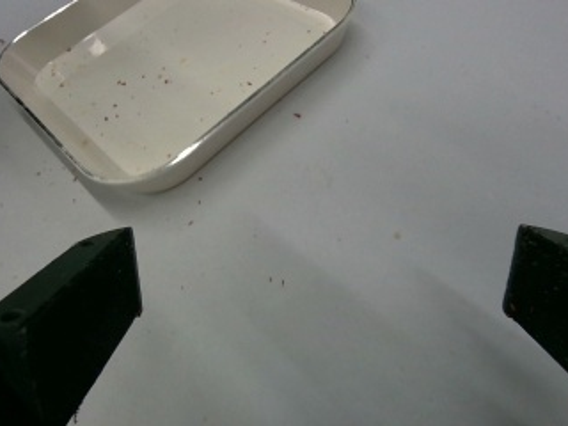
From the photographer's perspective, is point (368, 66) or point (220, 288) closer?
point (220, 288)

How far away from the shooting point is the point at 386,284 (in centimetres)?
12.6

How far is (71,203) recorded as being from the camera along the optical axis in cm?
16.8

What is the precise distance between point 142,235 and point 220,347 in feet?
0.19

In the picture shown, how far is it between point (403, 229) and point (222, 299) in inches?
2.65

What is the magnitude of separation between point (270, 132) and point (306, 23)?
0.236 feet

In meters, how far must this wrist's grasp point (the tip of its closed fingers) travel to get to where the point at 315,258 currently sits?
0.03

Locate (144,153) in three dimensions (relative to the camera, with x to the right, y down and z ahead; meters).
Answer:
(-0.062, -0.026, 0.171)

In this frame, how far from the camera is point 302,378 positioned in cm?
11.6

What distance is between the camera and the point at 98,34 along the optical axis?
229 millimetres

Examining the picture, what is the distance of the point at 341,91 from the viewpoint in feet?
0.57

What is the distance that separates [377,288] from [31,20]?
0.29 meters

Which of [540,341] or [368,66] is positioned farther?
[368,66]

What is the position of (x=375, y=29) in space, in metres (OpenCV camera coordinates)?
(0.046, -0.092, 0.192)

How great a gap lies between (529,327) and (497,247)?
49 millimetres

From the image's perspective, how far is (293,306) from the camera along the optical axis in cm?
12.8

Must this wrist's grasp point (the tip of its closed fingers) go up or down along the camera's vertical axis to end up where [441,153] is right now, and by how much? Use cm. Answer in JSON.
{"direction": "up", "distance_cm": 2.9}

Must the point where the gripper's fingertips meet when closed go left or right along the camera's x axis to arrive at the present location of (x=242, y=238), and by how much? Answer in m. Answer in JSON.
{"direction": "left", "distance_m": 0.025}

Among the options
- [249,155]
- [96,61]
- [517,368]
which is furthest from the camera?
[96,61]

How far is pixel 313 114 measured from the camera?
0.17 m

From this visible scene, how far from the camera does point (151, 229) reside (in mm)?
153

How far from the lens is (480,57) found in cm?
17.0

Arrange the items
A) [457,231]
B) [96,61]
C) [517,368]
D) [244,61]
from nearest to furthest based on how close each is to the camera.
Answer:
[517,368] → [457,231] → [244,61] → [96,61]

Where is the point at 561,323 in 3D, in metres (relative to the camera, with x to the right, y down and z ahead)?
(0.054, 0.021, 0.074)

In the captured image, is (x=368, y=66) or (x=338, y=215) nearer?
(x=338, y=215)

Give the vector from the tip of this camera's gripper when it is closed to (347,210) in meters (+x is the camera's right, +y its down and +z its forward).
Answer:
(0.014, -0.007, 0.030)

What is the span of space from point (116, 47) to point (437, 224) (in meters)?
0.20
